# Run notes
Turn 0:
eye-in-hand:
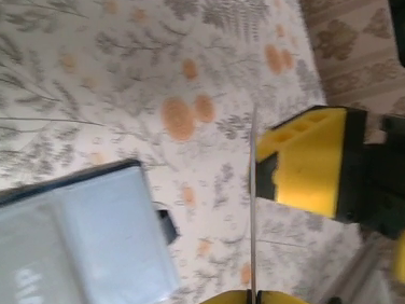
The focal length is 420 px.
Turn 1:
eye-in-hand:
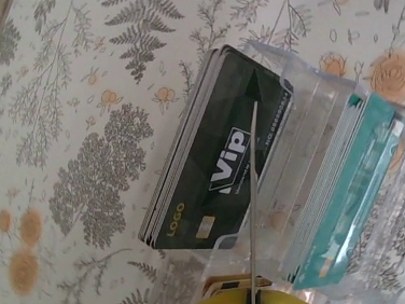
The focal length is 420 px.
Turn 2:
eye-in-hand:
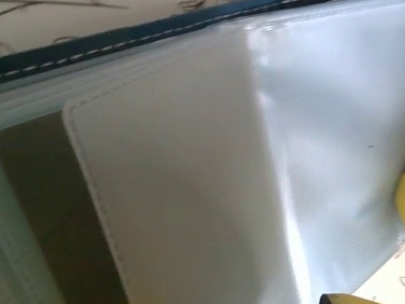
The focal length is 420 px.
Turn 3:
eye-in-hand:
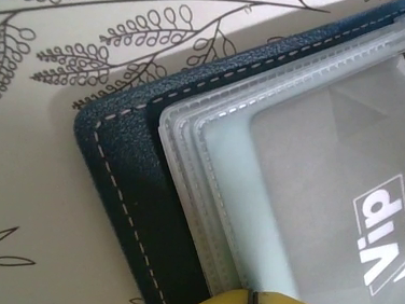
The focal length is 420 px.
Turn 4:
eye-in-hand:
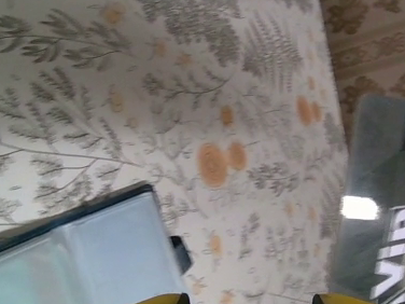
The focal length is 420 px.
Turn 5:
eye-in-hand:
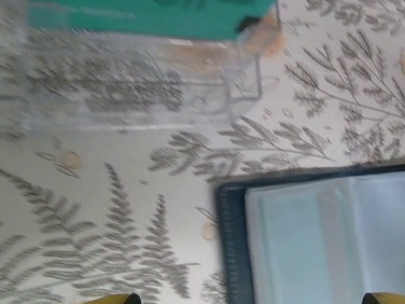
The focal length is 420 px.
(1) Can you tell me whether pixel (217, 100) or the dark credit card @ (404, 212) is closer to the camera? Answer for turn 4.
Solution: the dark credit card @ (404, 212)
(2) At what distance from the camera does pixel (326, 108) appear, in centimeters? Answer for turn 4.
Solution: ~59.4 centimeters
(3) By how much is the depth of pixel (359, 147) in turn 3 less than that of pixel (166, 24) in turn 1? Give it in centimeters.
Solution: 25.2 centimeters
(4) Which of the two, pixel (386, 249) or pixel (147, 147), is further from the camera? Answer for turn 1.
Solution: pixel (147, 147)
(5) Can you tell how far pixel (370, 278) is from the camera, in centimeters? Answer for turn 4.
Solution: ~10.5 centimeters
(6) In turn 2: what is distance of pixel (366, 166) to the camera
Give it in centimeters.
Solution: ~12.9 centimeters
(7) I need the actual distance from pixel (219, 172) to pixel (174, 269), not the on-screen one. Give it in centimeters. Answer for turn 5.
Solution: ~5.2 centimeters
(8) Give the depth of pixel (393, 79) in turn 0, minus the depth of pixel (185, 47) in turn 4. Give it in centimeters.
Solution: 27.0 centimeters
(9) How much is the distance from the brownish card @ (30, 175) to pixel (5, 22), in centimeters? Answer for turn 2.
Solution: ~3.0 centimeters
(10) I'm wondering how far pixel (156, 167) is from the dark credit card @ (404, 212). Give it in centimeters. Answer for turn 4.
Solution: ~22.1 centimeters
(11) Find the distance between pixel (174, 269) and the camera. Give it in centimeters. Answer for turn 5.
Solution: ~19.6 centimeters
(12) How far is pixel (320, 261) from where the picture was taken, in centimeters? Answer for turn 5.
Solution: ~21.8 centimeters
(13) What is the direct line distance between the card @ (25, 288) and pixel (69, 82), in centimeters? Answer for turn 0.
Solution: ~13.4 centimeters
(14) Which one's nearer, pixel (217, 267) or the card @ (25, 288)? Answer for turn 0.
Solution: the card @ (25, 288)
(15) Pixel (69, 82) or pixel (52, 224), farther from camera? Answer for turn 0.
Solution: pixel (69, 82)
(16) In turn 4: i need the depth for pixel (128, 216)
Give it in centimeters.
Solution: ~26.2 centimeters
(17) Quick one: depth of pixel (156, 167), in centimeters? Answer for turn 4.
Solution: ~31.0 centimeters
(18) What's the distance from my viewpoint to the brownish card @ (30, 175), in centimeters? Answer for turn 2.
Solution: ~8.1 centimeters
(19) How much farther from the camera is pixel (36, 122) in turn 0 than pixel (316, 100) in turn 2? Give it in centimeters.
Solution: 15.6 centimeters
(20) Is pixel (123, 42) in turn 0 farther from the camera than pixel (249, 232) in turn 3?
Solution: yes
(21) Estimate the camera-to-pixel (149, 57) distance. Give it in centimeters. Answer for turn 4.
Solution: ~32.4 centimeters
